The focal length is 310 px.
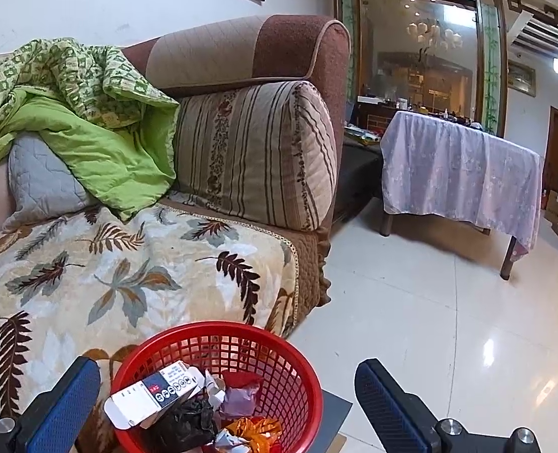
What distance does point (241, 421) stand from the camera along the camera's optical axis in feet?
0.960

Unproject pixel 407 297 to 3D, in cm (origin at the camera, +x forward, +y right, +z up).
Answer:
(125.1, 57.6, -28.9)

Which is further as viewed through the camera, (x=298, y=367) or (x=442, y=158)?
(x=442, y=158)

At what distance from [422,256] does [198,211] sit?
4.563 ft

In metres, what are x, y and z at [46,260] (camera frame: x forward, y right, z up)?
(0.478, -0.454, -0.052)

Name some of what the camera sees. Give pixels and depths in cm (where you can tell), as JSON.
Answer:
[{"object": "white carton", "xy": [152, 397], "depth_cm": 24.2}, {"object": "round red mesh basket", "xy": [287, 385]}, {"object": "crumpled black bag", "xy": [183, 423], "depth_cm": 24.7}, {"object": "orange wrapper", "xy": [251, 435], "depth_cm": 26.5}, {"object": "purplish wrapper", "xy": [237, 399], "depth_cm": 33.5}]

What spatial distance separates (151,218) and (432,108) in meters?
3.035

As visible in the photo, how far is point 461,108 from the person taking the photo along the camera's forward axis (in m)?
2.647

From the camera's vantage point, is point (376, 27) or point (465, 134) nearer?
point (465, 134)

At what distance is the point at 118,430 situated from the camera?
0.195 m

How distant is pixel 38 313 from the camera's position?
0.326 metres

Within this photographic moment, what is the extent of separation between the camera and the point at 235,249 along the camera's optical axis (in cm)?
56.2

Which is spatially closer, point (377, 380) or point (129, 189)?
point (377, 380)

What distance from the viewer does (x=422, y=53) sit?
2.693 meters

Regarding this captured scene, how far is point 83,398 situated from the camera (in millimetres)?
76

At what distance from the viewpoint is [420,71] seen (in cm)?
276.5

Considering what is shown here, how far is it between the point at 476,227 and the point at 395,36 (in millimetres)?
2173

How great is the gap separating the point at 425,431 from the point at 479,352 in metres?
1.213
